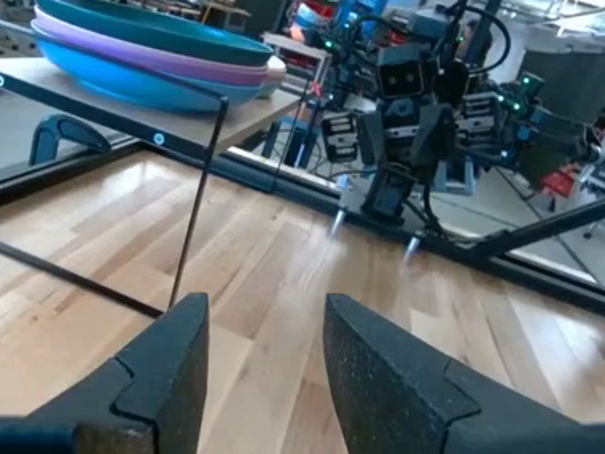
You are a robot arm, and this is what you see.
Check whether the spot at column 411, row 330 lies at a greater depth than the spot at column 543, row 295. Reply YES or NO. NO.
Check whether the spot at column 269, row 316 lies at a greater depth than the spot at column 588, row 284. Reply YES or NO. NO.
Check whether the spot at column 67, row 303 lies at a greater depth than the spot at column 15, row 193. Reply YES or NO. NO.
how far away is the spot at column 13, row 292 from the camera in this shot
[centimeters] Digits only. 35.7
